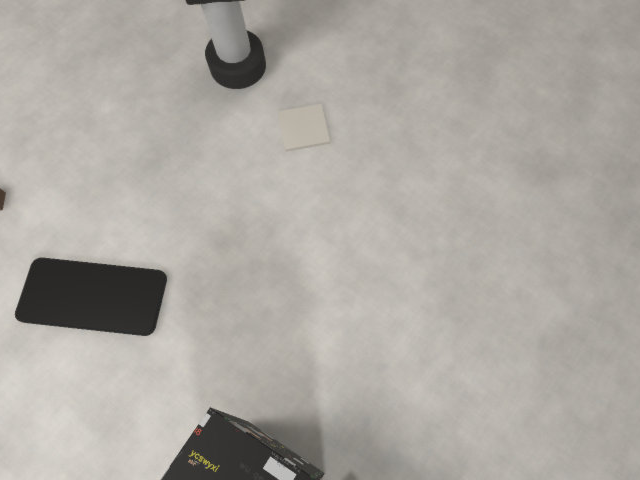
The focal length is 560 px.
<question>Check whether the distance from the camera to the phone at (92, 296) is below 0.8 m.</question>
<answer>Yep.</answer>
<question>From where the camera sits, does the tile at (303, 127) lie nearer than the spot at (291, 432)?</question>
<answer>Nope.</answer>
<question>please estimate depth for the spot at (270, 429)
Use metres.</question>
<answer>0.565 m.</answer>
